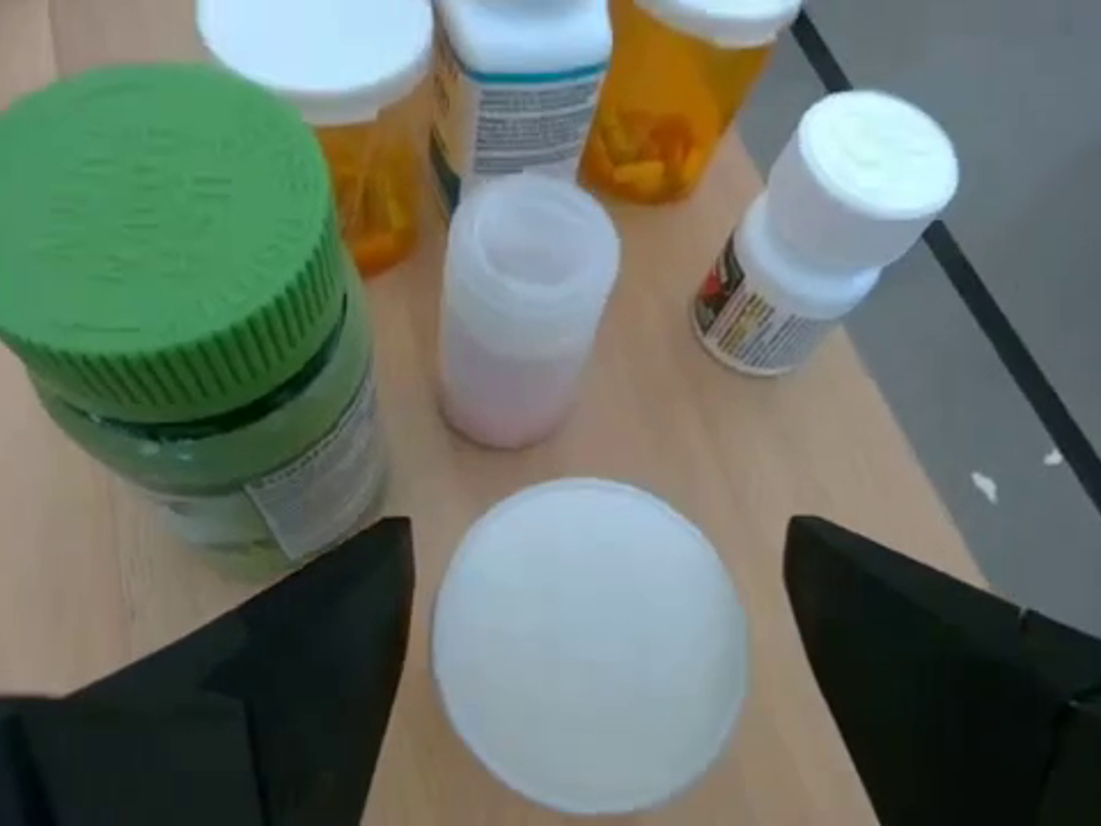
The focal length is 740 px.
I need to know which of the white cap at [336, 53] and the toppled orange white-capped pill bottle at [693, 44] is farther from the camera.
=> The toppled orange white-capped pill bottle.
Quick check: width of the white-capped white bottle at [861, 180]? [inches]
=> ~1.3in.
